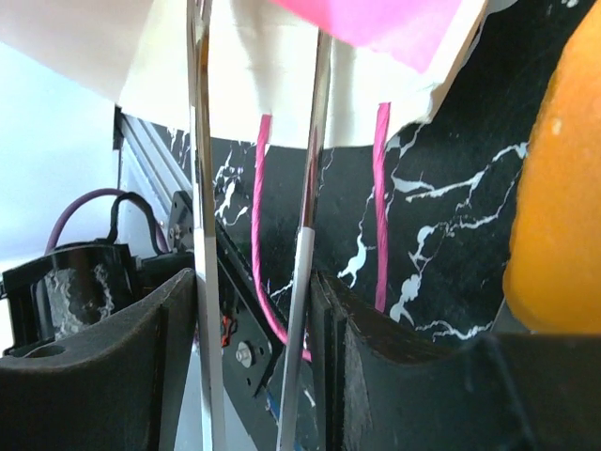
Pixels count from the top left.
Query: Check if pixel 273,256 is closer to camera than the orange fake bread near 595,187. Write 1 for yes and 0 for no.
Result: 0
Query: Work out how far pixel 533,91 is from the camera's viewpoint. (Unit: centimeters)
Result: It's about 13.8 centimeters away.
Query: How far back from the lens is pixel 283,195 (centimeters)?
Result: It's 25.8 centimeters away.
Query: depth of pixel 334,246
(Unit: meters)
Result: 0.225 meters or so.
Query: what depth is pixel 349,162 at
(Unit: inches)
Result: I'd say 8.2 inches.
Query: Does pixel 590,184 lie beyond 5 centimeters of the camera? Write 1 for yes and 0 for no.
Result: 1
